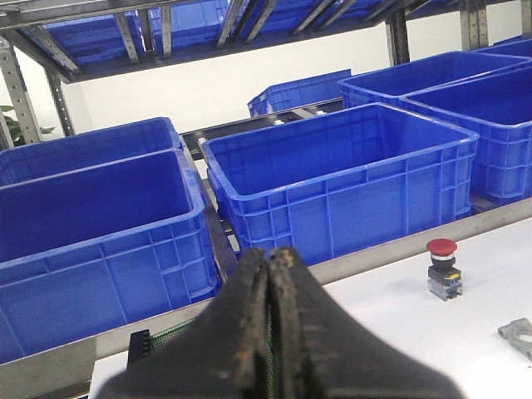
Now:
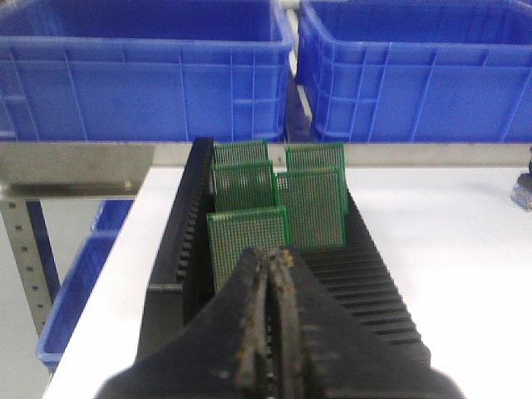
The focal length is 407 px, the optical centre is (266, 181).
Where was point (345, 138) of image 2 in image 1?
hidden
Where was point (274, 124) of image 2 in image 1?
[207, 278]
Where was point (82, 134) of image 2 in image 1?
[18, 350]
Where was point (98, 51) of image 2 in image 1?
[20, 271]
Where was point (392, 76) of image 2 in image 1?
[297, 209]
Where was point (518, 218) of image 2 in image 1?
[439, 309]
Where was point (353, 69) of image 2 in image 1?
[262, 214]
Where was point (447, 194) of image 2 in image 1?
[377, 300]
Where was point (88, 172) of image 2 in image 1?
[32, 385]
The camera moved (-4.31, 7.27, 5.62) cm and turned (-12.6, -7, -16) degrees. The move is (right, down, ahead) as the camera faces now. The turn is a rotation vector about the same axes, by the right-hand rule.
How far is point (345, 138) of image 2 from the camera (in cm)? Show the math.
Same point in image 1: hidden, so can't triangulate
Estimated depth ≈ 59.8 cm
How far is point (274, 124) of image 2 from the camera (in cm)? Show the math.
Same point in image 1: (207, 278)
Lens distortion: small
Corrected for the turn = (207, 278) rotated by (12.6, 7, 16) degrees = (246, 175)
Parallax in y = 175 - 124 = 51 px
Pixels from centre = 175 - 181 = -6 px
Depth = (focal length * move down - pixels from centre * move ahead) / parallax = (407 * 7.27 - (-6) * 5.62) / 51 = (2958.89 - (-33.72)) / 51 = 2992.61 / 51 = 58.7 cm
